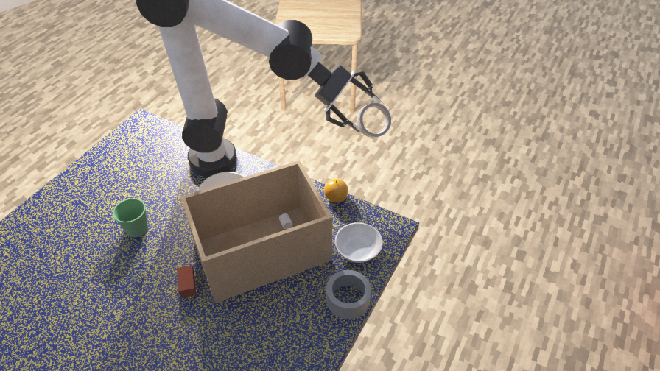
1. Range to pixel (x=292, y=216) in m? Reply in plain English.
The z-distance from the camera to pixel (x=292, y=216) is 1.42 m.
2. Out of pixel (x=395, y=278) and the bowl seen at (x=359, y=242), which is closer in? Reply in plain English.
Weighing pixel (x=395, y=278) against the bowl seen at (x=359, y=242) for camera distance, the nearer is the bowl seen at (x=359, y=242).
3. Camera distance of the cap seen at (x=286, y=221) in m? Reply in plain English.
The distance between the lens and the cap seen at (x=286, y=221) is 1.38 m.
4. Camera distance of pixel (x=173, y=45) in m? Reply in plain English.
Measured from the camera, pixel (x=173, y=45) is 1.23 m away.
